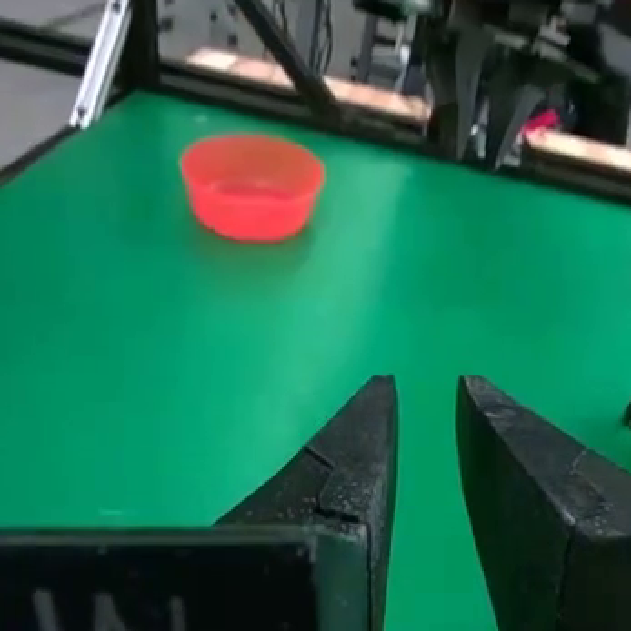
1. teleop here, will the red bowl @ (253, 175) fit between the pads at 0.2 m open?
yep
